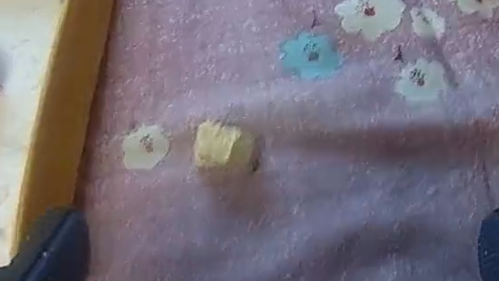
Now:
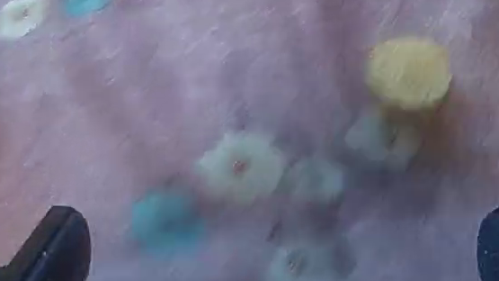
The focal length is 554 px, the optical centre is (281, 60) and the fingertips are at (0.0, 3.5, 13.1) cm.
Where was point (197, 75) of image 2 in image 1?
out of view
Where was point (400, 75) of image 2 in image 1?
out of view
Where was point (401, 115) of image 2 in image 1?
out of view
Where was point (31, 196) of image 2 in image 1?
[193, 46]
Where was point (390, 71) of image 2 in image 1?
out of view
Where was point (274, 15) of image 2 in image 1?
out of view
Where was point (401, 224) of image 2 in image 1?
[492, 54]
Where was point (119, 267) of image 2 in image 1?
[276, 86]
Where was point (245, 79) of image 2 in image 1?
out of view
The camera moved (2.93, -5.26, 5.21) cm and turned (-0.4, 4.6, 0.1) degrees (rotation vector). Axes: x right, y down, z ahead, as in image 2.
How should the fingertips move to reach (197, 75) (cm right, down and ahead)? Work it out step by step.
In image 1: out of view, so can't triangulate
Depth by eye: about 18.4 cm
Right of the camera = (x - centre x) * depth / focal length = (197 - 281) * 18.4 / 554 = -2.8 cm
Down from the camera = (y - centre y) * depth / focal length = (75 - 60) * 18.4 / 554 = 0.5 cm
From the fingertips = (right, down, depth) - fingertips = (-2.8, 0.5, 18.4) - (0.0, 3.5, 13.1) = (-2.8, -3.0, 5.3) cm
Is that point where the fingertips would close? no
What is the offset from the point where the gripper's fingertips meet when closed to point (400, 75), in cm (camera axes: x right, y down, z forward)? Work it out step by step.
In image 1: out of view, so can't triangulate
Depth by eye: about 16.8 cm
Right of the camera = (x - centre x) * depth / focal length = (400 - 281) * 16.8 / 554 = 3.6 cm
Down from the camera = (y - centre y) * depth / focal length = (75 - 60) * 16.8 / 554 = 0.5 cm
From the fingertips = (right, down, depth) - fingertips = (3.6, 0.5, 16.8) - (0.0, 3.5, 13.1) = (3.6, -3.0, 3.7) cm
Is that point where the fingertips would close? no
